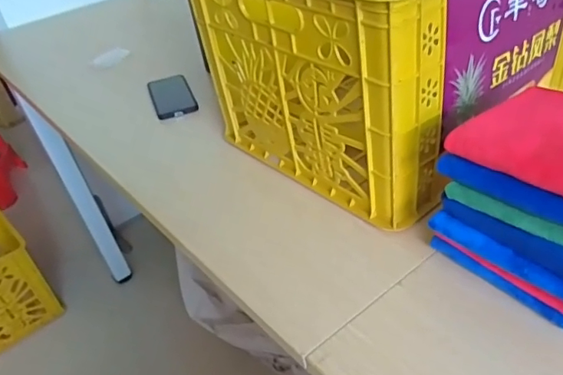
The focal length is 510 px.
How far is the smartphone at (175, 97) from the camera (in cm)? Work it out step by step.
Edges: (152, 103), (192, 91)
True size across the view ≈ 8.0 cm
Apparent size = sqrt((192 - 152)^2 + (103 - 91)^2) = 42 px
Distance from the camera = focal length * true size / apparent size = 510 * 8.0 / 42 = 97.1 cm
